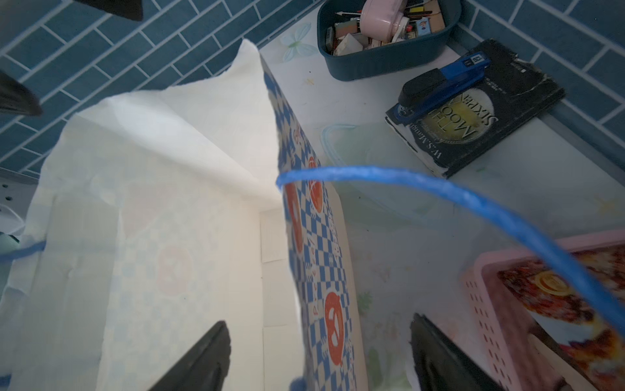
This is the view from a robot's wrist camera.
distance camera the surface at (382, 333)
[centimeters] 31
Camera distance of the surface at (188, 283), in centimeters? 26
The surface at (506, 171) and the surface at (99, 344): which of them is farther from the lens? surface at (506, 171)
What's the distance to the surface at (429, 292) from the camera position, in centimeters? 32
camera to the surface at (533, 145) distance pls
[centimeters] 34
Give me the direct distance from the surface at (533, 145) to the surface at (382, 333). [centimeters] 36
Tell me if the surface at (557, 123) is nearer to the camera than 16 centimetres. no
